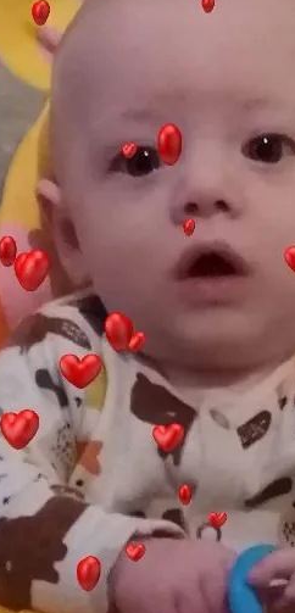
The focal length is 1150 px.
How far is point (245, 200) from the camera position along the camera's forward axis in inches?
21.0

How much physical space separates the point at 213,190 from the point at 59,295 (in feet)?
0.55

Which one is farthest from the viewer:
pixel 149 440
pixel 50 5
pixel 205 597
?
pixel 50 5

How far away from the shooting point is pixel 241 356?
1.86ft

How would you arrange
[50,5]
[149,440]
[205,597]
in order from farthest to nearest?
[50,5]
[149,440]
[205,597]

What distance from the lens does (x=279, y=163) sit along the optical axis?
0.55 metres

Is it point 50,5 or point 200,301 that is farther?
point 50,5

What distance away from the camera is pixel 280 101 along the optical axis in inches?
21.5

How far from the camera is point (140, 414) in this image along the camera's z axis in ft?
1.87

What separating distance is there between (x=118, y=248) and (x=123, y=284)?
0.02 meters

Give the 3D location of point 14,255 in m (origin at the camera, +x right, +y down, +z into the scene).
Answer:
(-0.08, -0.03, 0.67)

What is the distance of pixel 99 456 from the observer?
1.86 feet

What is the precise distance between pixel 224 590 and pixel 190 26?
26 centimetres

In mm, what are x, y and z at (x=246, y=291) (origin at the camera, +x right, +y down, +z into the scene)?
(47, -7, 539)

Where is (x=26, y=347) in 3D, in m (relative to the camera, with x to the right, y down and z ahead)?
(-0.06, 0.02, 0.59)

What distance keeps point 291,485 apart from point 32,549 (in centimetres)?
13

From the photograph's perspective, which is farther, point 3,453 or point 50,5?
point 50,5

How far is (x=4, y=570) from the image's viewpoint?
50cm

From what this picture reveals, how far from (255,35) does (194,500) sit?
0.74 ft

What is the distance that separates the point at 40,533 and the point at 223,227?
0.16 meters

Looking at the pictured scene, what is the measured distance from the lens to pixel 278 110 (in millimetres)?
547

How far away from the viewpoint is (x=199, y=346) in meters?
0.56
